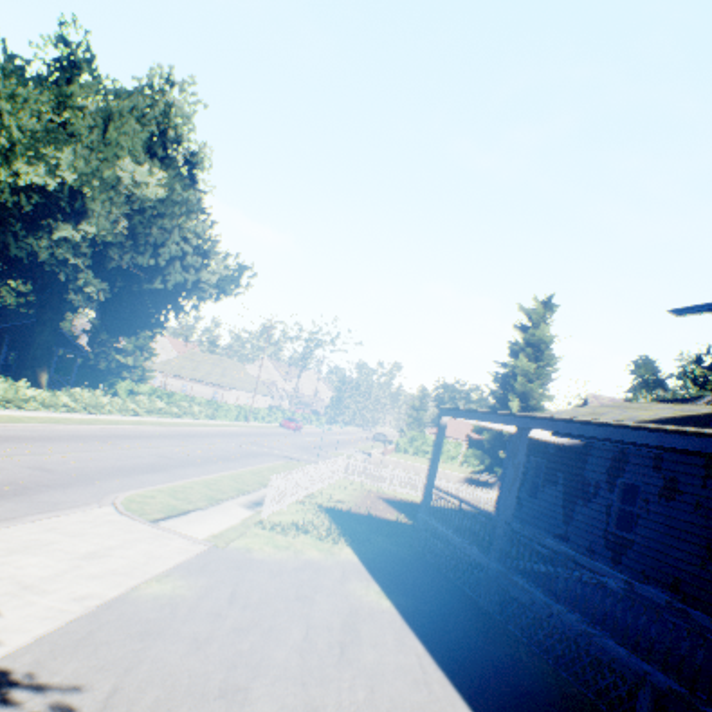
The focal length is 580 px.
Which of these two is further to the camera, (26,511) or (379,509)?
(379,509)

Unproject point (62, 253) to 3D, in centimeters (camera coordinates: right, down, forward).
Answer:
(-1556, -536, 3001)

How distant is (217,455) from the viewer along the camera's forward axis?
95.7 feet

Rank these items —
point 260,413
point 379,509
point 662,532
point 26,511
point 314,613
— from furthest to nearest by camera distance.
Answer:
point 260,413, point 379,509, point 662,532, point 26,511, point 314,613

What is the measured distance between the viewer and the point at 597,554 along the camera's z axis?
56.5 feet

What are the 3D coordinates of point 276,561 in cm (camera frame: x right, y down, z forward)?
(-180, 462, 1269)

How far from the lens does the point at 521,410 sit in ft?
150

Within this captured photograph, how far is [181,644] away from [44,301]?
3091 cm

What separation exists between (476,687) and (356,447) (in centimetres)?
5359

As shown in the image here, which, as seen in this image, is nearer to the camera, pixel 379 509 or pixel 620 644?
pixel 620 644

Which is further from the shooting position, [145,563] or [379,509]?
[379,509]

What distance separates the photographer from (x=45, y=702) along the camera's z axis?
570cm

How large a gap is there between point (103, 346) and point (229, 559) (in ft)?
181

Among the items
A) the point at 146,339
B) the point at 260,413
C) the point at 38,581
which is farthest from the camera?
the point at 260,413

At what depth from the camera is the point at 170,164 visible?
43931 millimetres

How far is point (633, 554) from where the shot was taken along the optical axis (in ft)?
52.0

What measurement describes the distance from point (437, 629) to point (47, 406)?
2687 centimetres

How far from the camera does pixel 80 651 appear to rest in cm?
685

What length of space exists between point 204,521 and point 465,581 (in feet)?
21.9

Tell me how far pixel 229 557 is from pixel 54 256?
23.4m

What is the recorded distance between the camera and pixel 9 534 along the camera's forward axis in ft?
33.6

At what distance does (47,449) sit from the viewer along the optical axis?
1975cm

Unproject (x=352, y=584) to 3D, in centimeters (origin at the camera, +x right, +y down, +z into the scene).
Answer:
(-10, 495, 1227)
